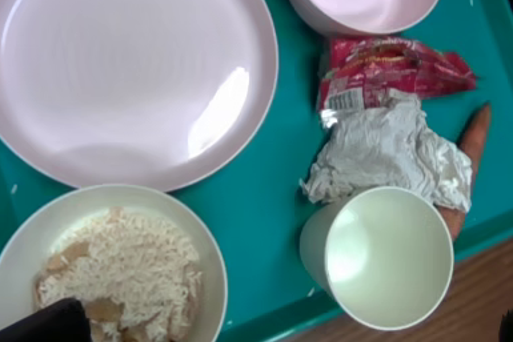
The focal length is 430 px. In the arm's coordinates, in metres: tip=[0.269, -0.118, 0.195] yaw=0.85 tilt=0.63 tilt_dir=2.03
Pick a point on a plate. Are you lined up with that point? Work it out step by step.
Plate: pixel (121, 37)
Going straight down, the gripper lands at: (218, 260)
Error right in the picture ≈ -0.064 m
Error up in the picture ≈ 0.143 m
Picture right, in the arm's axes = (cos(yaw), sin(yaw)) = (cos(0.85), sin(0.85)) = (0.660, 0.751)
Picture up, in the arm's axes = (-sin(yaw), cos(yaw)) = (-0.751, 0.660)
Move = error right × picture right + error up × picture up = -0.064 × (0.660, 0.751) + 0.143 × (-0.751, 0.660) = (-0.150, 0.046) m
Target = tip + move = (0.269, -0.118) + (-0.150, 0.046) = (0.119, -0.072) m
Length of the move = √((-0.150)² + 0.046²) = 0.157 m
Lined up (within 0.02 m)? 0.157 ≥ 0.02, so no
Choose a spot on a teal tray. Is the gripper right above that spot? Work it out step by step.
Teal tray: pixel (248, 194)
Going straight down, the gripper lands at: (218, 260)
Error right in the picture ≈ 0.024 m
Error up in the picture ≈ 0.041 m
Picture right, in the arm's axes = (cos(yaw), sin(yaw)) = (cos(0.85), sin(0.85)) = (0.660, 0.751)
Picture up, in the arm's axes = (-sin(yaw), cos(yaw)) = (-0.751, 0.660)
Move = error right × picture right + error up × picture up = 0.024 × (0.660, 0.751) + 0.041 × (-0.751, 0.660) = (-0.015, 0.045) m
Target = tip + move = (0.269, -0.118) + (-0.015, 0.045) = (0.254, -0.073) m
Length of the move = √((-0.015)² + 0.045²) = 0.047 m
Lined up (within 0.02 m)? 0.047 ≥ 0.02, so no
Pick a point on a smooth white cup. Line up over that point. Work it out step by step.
Smooth white cup: pixel (376, 240)
Going straight down, the gripper lands at: (218, 260)
Error right in the picture ≈ 0.108 m
Error up in the picture ≈ 0.011 m
Picture right, in the arm's axes = (cos(yaw), sin(yaw)) = (cos(0.85), sin(0.85)) = (0.660, 0.751)
Picture up, in the arm's axes = (-sin(yaw), cos(yaw)) = (-0.751, 0.660)
Move = error right × picture right + error up × picture up = 0.108 × (0.660, 0.751) + 0.011 × (-0.751, 0.660) = (0.063, 0.088) m
Target = tip + move = (0.269, -0.118) + (0.063, 0.088) = (0.332, -0.030) m
Length of the move = √(0.063² + 0.088²) = 0.108 m
Lined up before moving (within 0.02 m)? 0.108 ≥ 0.02, so no
